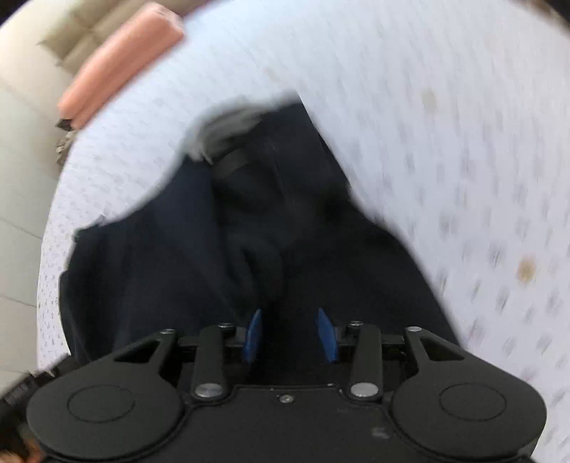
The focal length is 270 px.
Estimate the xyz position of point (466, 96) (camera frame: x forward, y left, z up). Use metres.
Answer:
(0.234, -0.221, 0.187)

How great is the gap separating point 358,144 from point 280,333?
0.206 meters

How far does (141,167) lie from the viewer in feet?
1.401

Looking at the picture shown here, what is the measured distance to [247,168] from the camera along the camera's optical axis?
26.3cm

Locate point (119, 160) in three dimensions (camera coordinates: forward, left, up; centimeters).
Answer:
(48.8, 38.7, 19.5)

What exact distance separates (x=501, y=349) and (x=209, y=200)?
0.983 feet

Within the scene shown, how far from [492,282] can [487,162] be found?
12.3 centimetres

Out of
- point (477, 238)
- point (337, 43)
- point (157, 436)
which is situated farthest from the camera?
point (337, 43)

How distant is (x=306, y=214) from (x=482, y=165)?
0.616 ft

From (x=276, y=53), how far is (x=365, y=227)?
411 millimetres

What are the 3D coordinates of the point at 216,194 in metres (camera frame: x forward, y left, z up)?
(0.266, 0.076, 0.055)

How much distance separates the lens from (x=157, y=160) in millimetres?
410

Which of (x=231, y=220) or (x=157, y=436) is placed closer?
(x=157, y=436)

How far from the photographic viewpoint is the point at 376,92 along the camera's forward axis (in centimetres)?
28.3

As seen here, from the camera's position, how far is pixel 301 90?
13.01 inches

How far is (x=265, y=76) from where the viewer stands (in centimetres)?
38.4

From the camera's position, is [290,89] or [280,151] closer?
[280,151]

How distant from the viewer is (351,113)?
0.283m

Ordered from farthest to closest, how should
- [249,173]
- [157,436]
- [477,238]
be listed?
[249,173]
[477,238]
[157,436]

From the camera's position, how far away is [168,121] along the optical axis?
45.3 cm

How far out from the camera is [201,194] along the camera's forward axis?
0.257m

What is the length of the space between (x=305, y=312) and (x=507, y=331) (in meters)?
0.176

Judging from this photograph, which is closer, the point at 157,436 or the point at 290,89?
the point at 157,436
